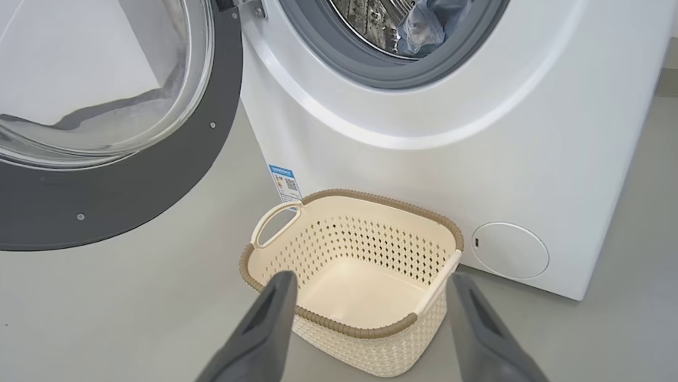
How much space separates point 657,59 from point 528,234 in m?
0.229

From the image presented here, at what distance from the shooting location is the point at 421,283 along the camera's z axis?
0.560 meters

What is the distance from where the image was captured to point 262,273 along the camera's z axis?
21.09 inches

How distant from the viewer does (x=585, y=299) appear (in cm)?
48.3

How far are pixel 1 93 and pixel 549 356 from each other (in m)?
0.641

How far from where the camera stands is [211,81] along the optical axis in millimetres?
507

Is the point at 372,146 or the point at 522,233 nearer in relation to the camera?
the point at 522,233

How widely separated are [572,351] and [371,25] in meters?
0.490

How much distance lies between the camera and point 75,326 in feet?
2.189

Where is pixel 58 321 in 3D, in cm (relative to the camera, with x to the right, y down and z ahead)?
(-51.5, 24.0, 69.2)

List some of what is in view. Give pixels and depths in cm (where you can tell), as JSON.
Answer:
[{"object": "black-rimmed washing machine door", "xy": [44, 199]}, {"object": "clothes", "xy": [432, 17], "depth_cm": 48.9}, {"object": "cream basket", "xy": [361, 344], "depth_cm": 37.4}, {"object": "white washing machine", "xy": [482, 121], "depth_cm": 41.7}]

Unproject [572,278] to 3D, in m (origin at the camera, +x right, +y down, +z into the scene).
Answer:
(0.291, 0.109, 0.451)

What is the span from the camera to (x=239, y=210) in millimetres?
851

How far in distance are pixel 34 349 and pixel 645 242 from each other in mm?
1017

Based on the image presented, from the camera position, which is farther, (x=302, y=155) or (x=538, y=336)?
(x=302, y=155)

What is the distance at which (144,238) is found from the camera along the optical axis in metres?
0.845

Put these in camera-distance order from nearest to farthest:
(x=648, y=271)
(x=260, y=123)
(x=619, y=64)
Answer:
(x=619, y=64), (x=648, y=271), (x=260, y=123)

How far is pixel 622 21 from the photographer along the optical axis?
288mm
